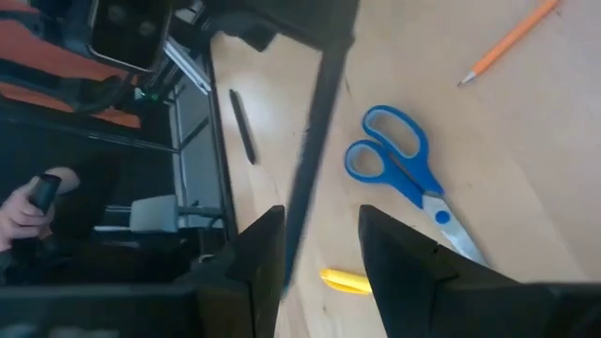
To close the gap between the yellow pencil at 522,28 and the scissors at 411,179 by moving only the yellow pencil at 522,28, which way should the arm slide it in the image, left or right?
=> left
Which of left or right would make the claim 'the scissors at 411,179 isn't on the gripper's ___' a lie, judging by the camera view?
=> right
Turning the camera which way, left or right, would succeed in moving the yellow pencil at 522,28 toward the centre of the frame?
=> right
